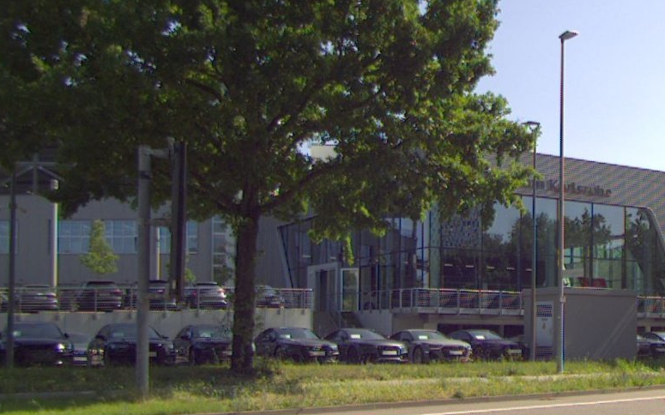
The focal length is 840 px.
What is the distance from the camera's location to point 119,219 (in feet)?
266

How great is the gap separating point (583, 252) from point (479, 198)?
49.9 metres

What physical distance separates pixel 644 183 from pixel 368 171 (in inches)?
1371

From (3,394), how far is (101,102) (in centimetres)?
551

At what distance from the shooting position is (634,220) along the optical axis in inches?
2968

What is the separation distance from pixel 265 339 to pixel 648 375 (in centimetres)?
1036

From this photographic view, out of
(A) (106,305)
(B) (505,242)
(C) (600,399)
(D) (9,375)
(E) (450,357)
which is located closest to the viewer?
(C) (600,399)

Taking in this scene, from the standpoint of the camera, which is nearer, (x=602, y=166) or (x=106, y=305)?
(x=106, y=305)

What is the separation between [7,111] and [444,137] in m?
10.2

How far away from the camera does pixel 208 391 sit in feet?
55.7

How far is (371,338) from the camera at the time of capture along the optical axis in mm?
27580

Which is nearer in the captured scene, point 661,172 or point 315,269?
point 661,172

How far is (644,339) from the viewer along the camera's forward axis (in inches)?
1263

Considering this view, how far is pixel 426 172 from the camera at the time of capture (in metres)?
22.9

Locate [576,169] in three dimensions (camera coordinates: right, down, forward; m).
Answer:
(15.03, -2.32, 51.24)

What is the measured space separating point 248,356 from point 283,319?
19896 millimetres

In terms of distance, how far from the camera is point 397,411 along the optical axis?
46.1ft

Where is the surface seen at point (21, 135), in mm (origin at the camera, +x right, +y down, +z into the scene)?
(-6259, -1354, 18632)

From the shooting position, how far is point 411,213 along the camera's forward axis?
24727 mm

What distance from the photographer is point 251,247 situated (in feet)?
75.3

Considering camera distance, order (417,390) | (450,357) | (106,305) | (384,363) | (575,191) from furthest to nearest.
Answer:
(575,191), (106,305), (450,357), (384,363), (417,390)

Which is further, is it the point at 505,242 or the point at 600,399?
the point at 505,242

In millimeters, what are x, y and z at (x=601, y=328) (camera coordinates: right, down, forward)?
(10099, 4323, 30566)
